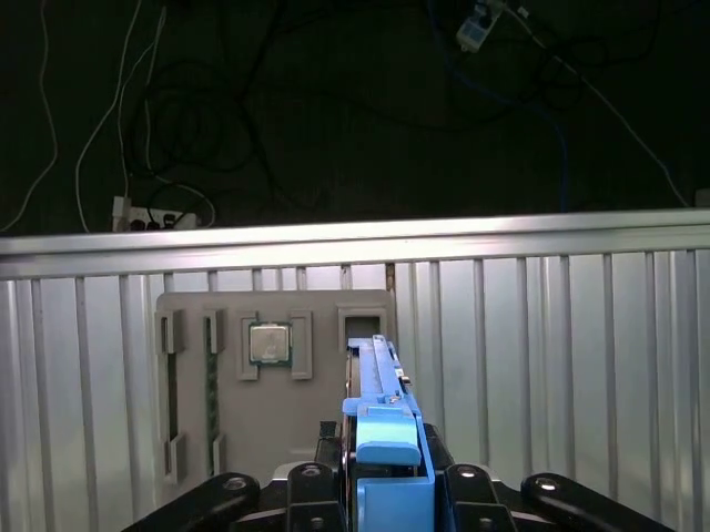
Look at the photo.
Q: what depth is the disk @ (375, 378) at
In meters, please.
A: 0.178 m.
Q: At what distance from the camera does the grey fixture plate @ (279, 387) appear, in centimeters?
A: 38.5 cm.
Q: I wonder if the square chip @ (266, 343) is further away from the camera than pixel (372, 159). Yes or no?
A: No.
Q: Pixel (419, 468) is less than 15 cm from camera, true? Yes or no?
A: Yes.
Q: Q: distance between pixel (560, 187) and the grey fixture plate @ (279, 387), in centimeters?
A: 112.2 cm.
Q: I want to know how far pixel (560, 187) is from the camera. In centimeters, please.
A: 123.5 cm.
